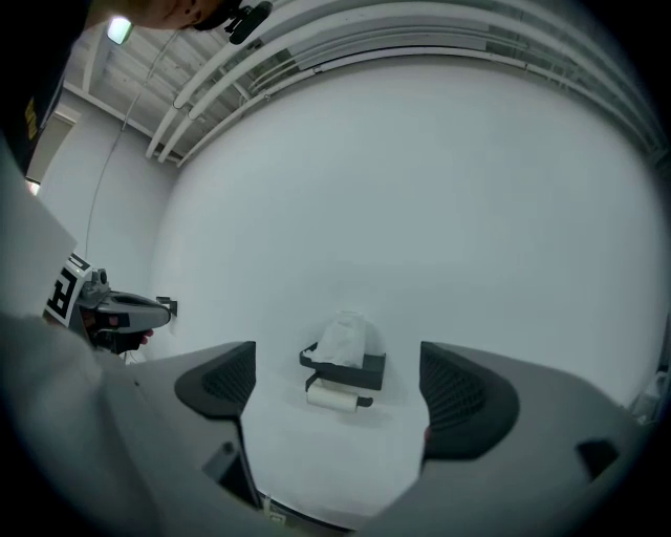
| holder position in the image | (x=364, y=368) |
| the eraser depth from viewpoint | not in the image |
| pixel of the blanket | not visible |
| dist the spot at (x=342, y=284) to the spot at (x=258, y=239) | 33.1cm |
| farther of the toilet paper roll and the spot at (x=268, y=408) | the spot at (x=268, y=408) |
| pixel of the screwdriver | not in view |
